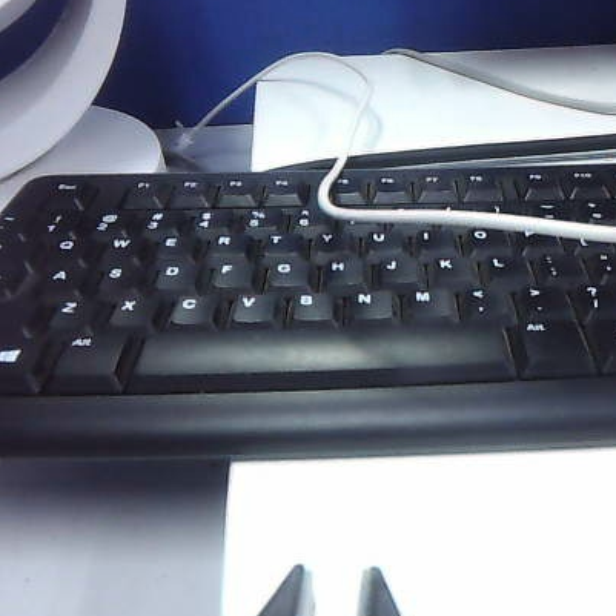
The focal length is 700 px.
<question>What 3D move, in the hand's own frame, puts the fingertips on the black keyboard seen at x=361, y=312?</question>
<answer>0.6 cm left; 3.4 cm down; 13.0 cm forward</answer>
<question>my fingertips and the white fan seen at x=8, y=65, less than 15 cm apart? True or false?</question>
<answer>false</answer>
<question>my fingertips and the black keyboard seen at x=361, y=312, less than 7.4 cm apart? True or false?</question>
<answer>false</answer>
